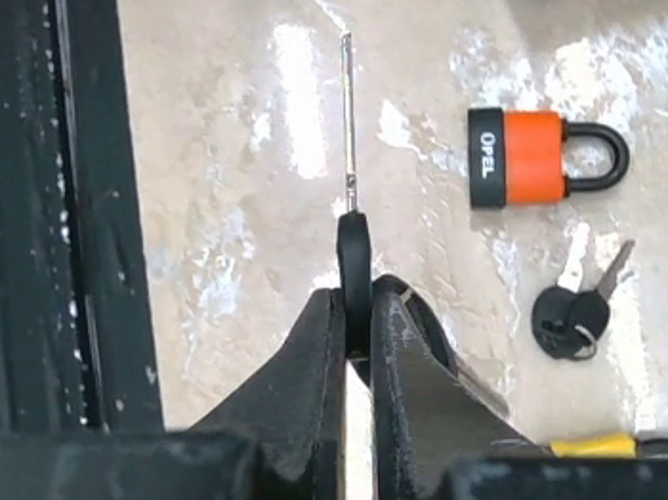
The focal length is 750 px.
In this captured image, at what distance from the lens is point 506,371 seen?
13.59 inches

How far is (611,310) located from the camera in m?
0.335

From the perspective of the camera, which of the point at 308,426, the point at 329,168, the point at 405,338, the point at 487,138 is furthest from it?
the point at 329,168

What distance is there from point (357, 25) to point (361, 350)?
0.903 ft

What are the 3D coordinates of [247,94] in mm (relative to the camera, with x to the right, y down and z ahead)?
(-45, -81, 388)

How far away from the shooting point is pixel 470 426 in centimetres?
8.1

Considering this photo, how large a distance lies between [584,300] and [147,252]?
8.62 inches

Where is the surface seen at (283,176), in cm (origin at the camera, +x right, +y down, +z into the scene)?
(-2.5, -3.7, 38.0)

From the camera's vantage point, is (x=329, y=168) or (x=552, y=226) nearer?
(x=552, y=226)

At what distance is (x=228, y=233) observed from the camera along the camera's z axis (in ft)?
1.263

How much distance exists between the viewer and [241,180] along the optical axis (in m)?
0.385

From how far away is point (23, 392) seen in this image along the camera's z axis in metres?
0.401

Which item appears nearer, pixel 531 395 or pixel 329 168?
pixel 531 395

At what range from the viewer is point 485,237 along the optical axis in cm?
35.2

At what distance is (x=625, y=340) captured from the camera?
0.333 meters

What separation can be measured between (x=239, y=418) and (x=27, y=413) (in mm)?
354

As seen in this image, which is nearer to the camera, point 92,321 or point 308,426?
point 308,426

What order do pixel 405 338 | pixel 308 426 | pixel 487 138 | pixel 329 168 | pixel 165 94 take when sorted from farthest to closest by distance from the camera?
1. pixel 165 94
2. pixel 329 168
3. pixel 487 138
4. pixel 405 338
5. pixel 308 426

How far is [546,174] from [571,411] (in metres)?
0.107

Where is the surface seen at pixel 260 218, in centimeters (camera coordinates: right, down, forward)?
(-3.7, -1.6, 38.1)

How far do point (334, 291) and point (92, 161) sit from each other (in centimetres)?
30.2

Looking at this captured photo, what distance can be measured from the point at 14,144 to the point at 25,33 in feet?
0.208

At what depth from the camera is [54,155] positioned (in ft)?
1.346
